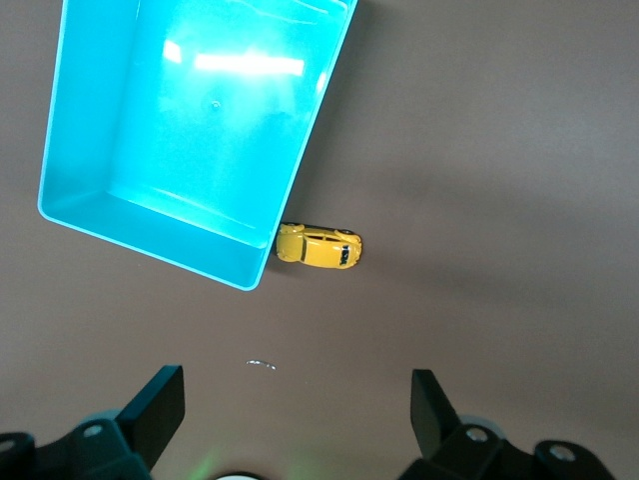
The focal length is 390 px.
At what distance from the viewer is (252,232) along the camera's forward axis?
0.499 m

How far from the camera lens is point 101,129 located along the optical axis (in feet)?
1.445

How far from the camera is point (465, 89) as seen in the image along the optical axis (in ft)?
1.422

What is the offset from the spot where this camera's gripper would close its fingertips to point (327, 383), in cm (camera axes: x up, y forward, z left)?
(-14.2, 40.4, -1.8)

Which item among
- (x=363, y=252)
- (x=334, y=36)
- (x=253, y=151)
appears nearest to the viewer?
(x=334, y=36)

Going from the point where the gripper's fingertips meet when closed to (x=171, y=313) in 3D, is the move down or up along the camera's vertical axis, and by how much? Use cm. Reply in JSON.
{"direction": "down", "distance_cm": 3.5}

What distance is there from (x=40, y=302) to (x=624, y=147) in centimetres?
78.5

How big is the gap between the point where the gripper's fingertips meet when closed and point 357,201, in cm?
34.2

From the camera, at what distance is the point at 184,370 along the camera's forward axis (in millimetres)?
573

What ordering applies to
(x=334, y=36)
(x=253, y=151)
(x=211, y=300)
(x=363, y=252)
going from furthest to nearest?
(x=211, y=300), (x=363, y=252), (x=253, y=151), (x=334, y=36)

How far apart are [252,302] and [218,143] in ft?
0.702

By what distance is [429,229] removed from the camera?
0.488 meters

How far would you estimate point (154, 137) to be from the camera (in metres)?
0.467

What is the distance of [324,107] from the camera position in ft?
1.468

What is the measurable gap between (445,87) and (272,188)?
233 millimetres

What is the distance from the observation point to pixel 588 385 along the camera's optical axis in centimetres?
54.9

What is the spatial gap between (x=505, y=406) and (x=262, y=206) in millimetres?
456

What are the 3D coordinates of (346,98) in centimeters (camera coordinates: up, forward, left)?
(16.7, 44.3, -2.8)

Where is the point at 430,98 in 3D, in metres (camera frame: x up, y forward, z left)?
(0.166, 0.439, -0.123)

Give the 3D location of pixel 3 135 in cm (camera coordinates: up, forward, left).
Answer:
(13.4, 47.4, 39.4)

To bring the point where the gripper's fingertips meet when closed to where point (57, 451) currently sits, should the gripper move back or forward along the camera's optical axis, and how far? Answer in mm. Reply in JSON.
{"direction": "back", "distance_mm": 62}

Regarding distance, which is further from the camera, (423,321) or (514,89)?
(423,321)

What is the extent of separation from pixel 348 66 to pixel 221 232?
0.254m

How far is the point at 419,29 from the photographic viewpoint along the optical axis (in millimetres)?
417

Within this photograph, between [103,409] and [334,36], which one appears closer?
[334,36]

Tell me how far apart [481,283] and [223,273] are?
0.329 m
